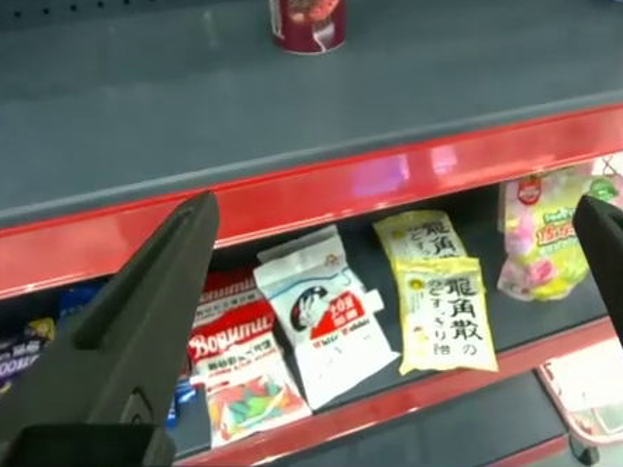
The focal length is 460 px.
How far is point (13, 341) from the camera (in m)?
0.65
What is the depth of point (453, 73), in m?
0.37
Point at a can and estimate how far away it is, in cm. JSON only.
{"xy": [304, 31], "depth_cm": 38.8}
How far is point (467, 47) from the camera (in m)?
0.40
